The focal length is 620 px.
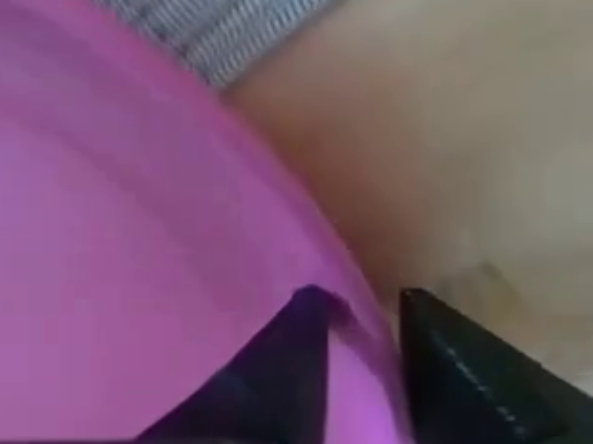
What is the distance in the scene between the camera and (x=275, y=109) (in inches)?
3.73

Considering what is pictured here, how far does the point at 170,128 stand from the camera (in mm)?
95

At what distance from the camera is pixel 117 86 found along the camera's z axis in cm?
9.1

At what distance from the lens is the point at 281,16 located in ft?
0.276

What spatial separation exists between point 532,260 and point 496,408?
0.047 metres

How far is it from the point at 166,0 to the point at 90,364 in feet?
0.293

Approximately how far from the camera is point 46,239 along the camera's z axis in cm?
12.1

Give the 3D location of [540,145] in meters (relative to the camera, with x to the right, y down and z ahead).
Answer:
(0.036, -0.011, 0.091)

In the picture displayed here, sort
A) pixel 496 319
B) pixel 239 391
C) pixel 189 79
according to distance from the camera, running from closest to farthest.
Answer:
pixel 239 391 < pixel 189 79 < pixel 496 319

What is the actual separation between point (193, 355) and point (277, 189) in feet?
0.181

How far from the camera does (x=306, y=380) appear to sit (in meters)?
0.072

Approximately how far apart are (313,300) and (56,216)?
5.3cm

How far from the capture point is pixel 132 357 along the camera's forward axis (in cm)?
13.8

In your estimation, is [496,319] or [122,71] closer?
[122,71]

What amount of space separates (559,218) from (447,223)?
0.059ft

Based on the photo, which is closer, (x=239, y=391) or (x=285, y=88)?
(x=239, y=391)

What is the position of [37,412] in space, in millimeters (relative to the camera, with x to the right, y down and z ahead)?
(-63, 47, 153)

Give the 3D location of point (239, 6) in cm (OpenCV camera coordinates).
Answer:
(-0.8, -3.0, 8.4)

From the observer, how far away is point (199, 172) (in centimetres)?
10.0

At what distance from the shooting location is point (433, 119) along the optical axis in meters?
0.091

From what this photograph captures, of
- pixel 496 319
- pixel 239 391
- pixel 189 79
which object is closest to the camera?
pixel 239 391
